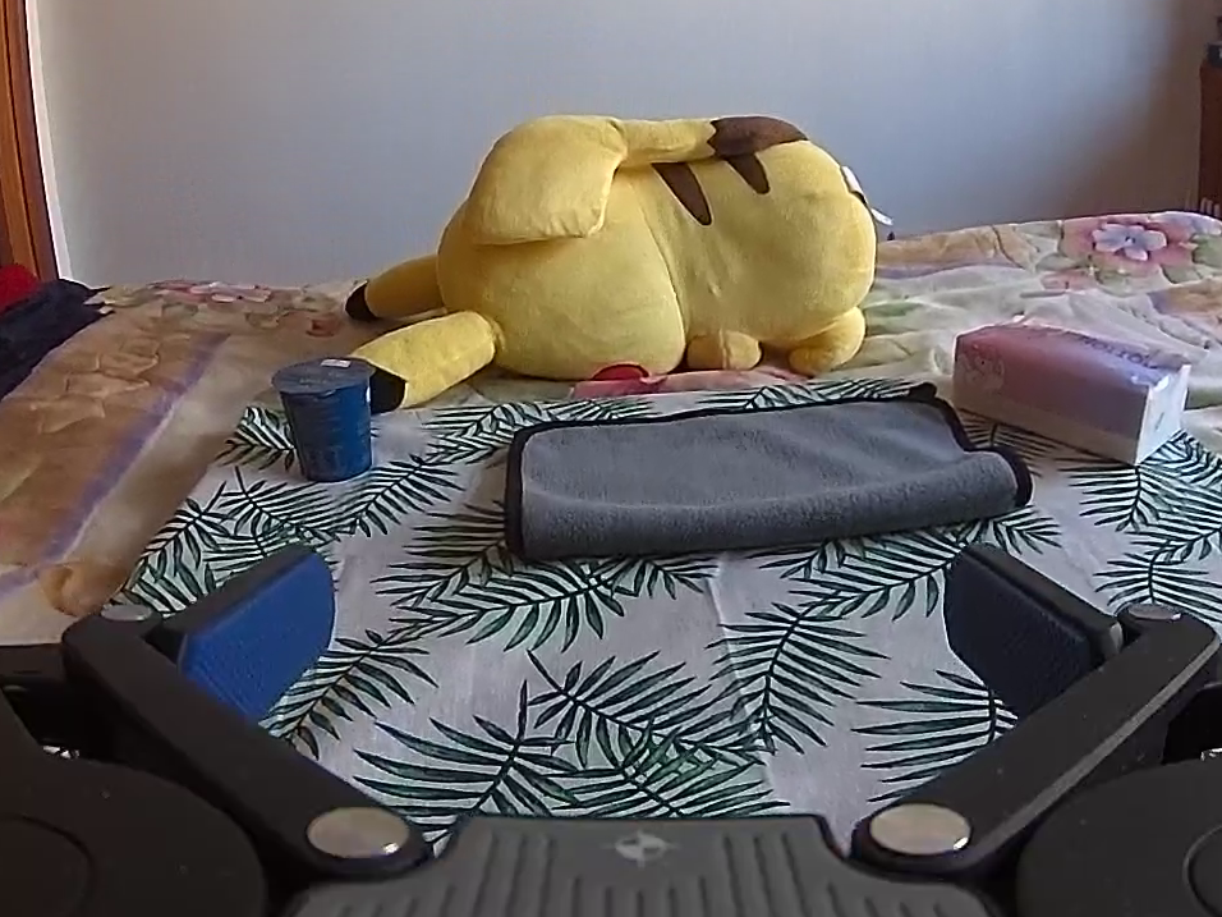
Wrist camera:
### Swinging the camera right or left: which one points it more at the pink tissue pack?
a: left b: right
b

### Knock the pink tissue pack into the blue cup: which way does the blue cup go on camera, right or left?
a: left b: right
a

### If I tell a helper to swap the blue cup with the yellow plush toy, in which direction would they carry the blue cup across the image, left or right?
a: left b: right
b

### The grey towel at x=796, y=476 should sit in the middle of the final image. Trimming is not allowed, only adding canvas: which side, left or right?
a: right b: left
a

